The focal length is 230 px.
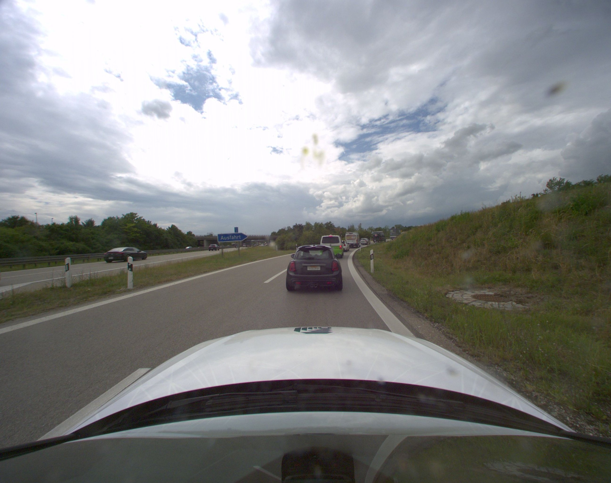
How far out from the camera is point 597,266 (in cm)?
529

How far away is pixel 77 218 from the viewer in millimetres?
50363

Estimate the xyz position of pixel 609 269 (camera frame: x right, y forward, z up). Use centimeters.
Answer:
(675, 515, -66)

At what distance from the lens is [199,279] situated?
31.2 feet

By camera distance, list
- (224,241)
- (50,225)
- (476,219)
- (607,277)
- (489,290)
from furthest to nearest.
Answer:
(50,225), (224,241), (476,219), (489,290), (607,277)

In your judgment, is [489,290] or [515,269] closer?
[489,290]

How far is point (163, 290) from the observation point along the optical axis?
24.3ft

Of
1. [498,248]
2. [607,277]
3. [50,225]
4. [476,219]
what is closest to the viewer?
[607,277]

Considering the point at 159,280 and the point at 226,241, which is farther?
the point at 226,241

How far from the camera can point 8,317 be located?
15.9 ft

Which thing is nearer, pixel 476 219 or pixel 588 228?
pixel 588 228

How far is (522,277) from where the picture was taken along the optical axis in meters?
6.42

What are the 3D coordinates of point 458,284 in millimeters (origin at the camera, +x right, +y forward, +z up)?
(4864, 7476, -1430)

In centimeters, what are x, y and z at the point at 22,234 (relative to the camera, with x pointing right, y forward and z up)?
(-5185, 4128, 100)

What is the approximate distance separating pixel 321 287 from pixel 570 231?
7681 mm

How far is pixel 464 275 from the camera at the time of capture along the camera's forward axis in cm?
816

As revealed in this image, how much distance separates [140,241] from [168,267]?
6683cm

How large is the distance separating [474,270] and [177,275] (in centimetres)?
1243

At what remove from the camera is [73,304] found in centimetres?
573

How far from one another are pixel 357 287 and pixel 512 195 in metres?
9.85

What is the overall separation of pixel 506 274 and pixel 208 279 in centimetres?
1056

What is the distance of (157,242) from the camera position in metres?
74.7

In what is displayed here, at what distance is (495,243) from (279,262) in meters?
12.0
